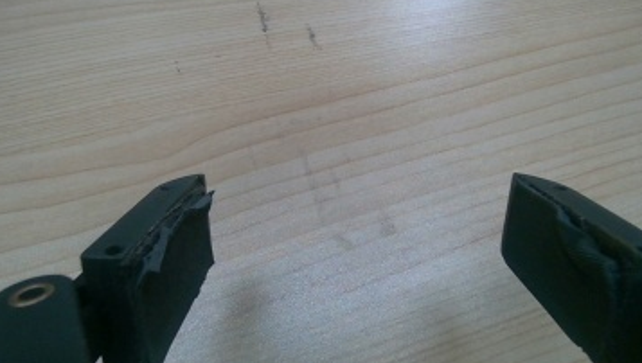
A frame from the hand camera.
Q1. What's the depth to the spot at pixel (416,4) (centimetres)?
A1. 19.8 cm

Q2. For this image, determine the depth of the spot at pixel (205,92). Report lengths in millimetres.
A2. 164 mm

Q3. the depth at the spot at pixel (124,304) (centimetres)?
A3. 6.3 cm

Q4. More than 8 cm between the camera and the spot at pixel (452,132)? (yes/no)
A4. yes

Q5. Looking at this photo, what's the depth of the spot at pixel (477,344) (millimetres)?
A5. 118 mm

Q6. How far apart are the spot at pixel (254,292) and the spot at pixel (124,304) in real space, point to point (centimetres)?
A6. 6.3 cm

